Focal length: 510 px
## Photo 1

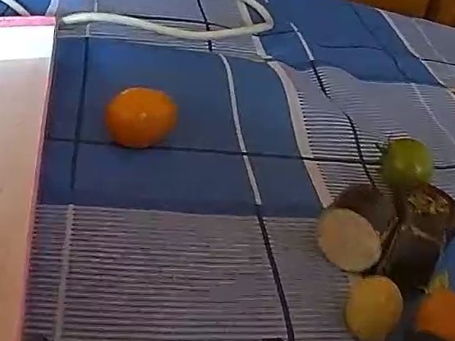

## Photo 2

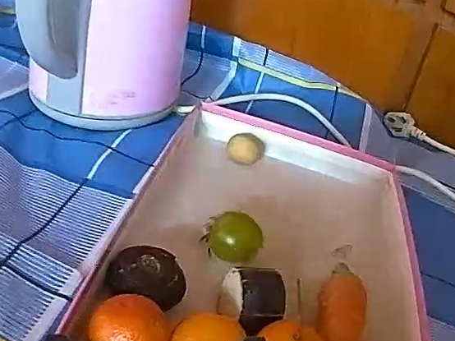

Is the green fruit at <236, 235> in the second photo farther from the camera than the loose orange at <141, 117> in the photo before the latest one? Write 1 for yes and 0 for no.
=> 1
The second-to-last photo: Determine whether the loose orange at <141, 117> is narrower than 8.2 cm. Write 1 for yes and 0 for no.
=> 1
